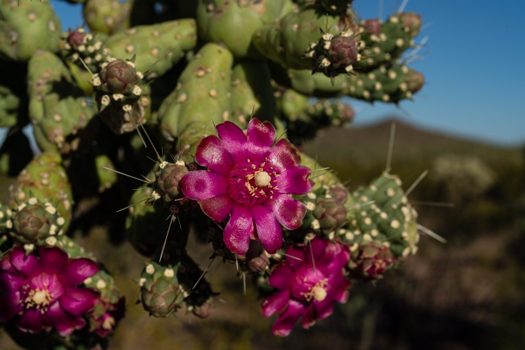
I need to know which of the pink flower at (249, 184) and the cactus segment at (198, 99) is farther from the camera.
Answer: The cactus segment.
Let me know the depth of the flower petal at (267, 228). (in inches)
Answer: 10.4 in.
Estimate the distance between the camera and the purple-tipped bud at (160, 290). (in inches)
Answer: 11.7 in.
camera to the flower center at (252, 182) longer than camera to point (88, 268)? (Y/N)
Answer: N.
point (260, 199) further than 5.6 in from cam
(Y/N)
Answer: Y.
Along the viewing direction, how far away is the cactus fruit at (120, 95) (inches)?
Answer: 11.8 in.
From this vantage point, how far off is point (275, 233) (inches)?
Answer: 10.4 in.
